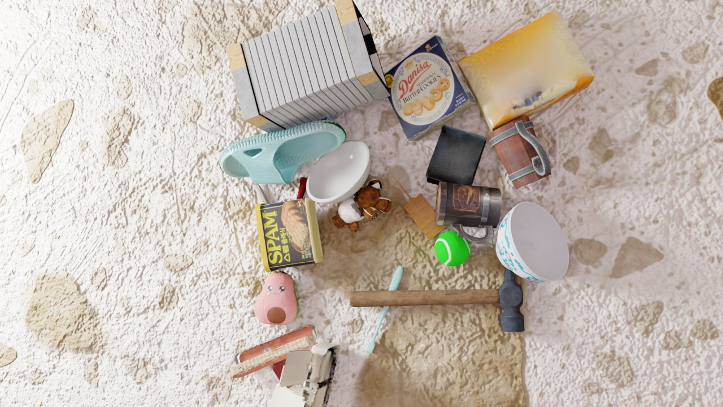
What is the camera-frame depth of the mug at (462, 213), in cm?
94.0
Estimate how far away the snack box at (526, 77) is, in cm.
94.6
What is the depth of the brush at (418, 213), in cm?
100.5
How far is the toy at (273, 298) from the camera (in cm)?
104.3
